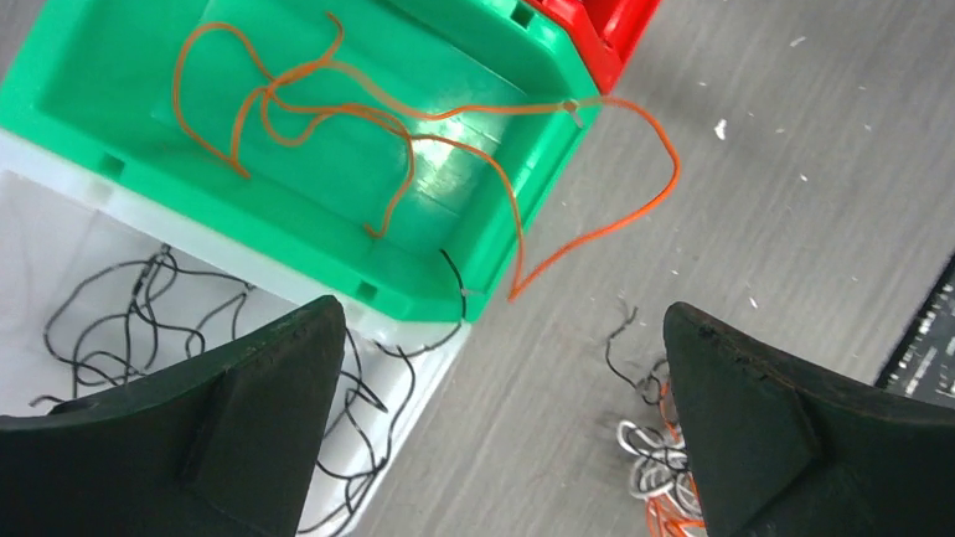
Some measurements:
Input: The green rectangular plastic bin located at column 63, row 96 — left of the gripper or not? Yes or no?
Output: Yes
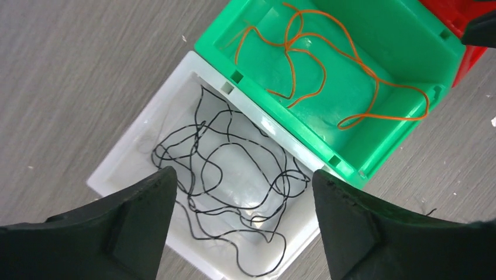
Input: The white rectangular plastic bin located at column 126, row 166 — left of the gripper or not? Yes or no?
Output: Yes
